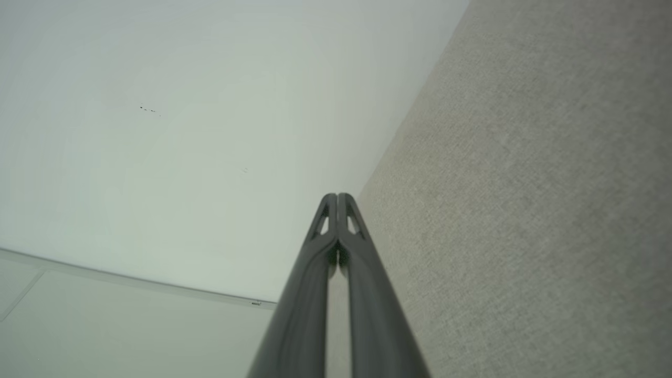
**Question:** If I'm looking through this camera, how far away is the spot at 580,280?
**Answer:** The range from the camera to the spot at 580,280 is 0.121 metres.

**Question:** Which of the spot at 598,229 or the spot at 463,128 is the shorter distance from the camera?
**Answer:** Comparing the spot at 598,229 with the spot at 463,128, the nearer to the camera is the spot at 598,229.

**Question:** depth of the spot at 165,106
**Answer:** The camera sees the spot at 165,106 at a depth of 0.577 metres.

**Question:** Tell me how far into the scene the spot at 510,170 sits, measured from the camera.
**Answer:** Along the camera's viewing axis, the spot at 510,170 is 0.175 metres out.

**Question:** Work out how far the spot at 580,280 is from the spot at 598,229.
**Answer:** The distance of the spot at 580,280 from the spot at 598,229 is about 0.026 metres.

